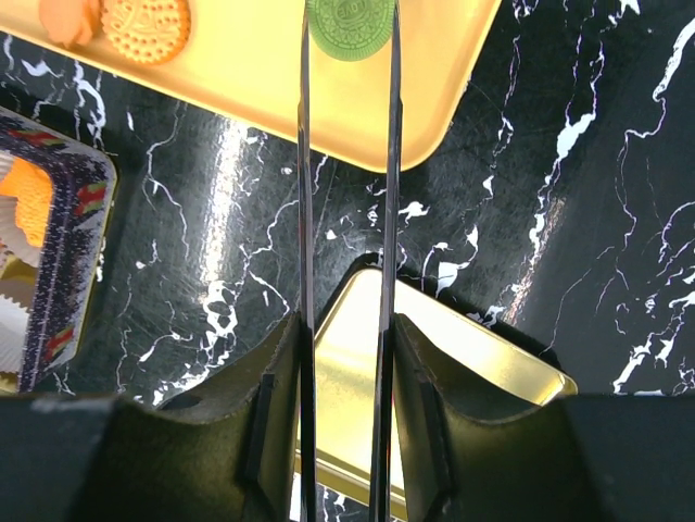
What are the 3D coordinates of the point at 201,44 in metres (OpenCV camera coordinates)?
(-0.086, -0.127, 0.241)

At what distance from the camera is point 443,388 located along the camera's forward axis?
81mm

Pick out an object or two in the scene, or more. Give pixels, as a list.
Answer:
- green cookie (350, 24)

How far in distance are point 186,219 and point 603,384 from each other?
12.20 inches

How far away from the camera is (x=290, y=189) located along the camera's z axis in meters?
0.27

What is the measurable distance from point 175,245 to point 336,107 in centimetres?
14.1

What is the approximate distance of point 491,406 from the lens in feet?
0.23

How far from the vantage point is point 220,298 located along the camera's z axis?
0.30m

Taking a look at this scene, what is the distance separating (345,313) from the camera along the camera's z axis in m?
0.29

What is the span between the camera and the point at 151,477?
1.61 inches

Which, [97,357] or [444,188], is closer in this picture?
[444,188]

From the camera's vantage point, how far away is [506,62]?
9.24 inches

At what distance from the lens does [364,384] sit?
0.31 meters

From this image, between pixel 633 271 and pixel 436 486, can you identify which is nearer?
pixel 436 486

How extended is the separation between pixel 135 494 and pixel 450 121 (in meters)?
0.23

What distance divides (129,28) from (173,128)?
5.6 cm

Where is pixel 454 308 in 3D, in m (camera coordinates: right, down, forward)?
(0.069, 0.029, 0.287)

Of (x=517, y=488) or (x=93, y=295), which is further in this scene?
(x=93, y=295)
